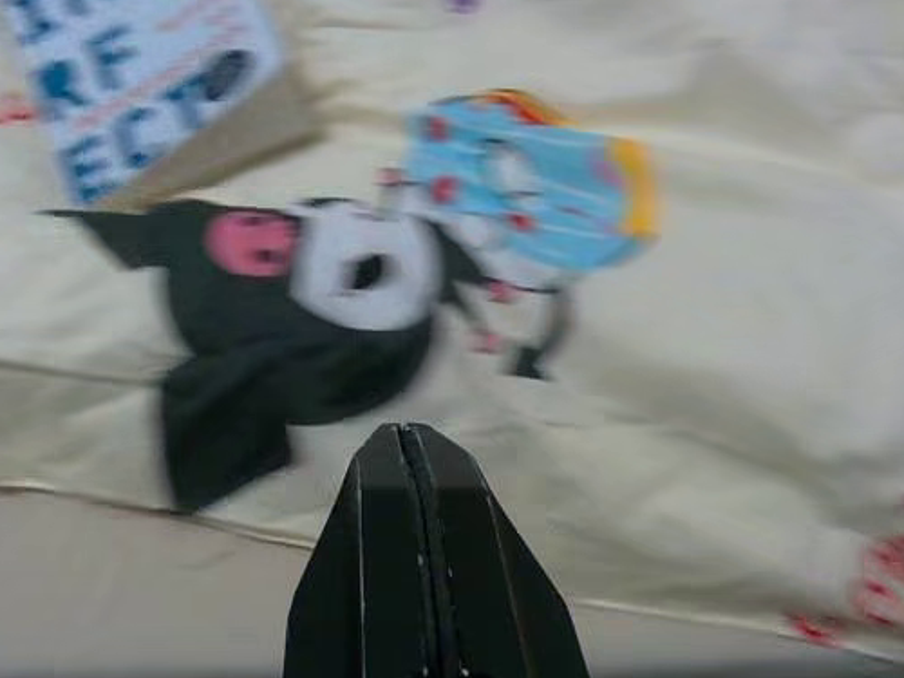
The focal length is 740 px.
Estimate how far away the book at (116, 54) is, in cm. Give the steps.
Physical size ≈ 13.8 cm
Opposite edges: (33, 85), (261, 2)
Apparent size = sqrt((261 - 33)^2 + (85 - 2)^2) = 243 px
Distance = focal length * physical size / apparent size = 740 * 13.8 / 243 = 42.0 cm
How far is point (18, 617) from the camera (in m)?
0.336
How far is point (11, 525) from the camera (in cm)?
35.5
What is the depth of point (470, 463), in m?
0.094
